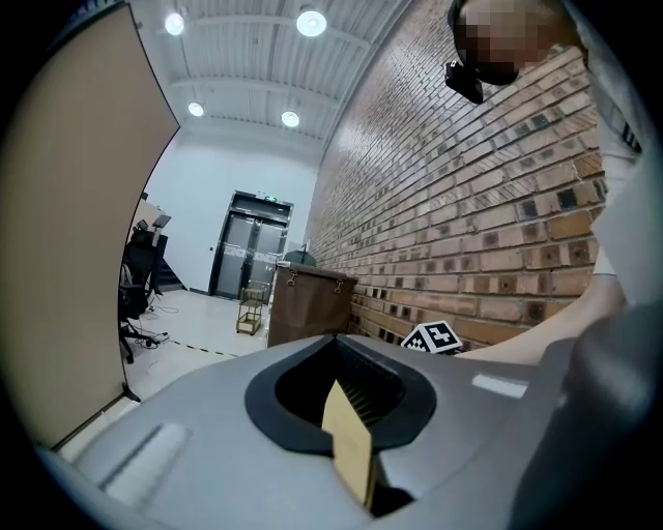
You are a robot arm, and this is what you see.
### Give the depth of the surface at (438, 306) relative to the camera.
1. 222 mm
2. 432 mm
2

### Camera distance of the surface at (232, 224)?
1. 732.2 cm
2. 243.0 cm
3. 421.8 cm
3

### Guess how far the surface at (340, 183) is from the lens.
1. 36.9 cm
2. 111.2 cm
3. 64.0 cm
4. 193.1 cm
4

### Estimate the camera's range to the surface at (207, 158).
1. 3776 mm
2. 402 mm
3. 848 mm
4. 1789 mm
1

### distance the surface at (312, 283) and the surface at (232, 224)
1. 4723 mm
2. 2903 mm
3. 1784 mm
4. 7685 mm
1

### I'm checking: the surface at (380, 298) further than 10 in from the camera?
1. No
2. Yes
2

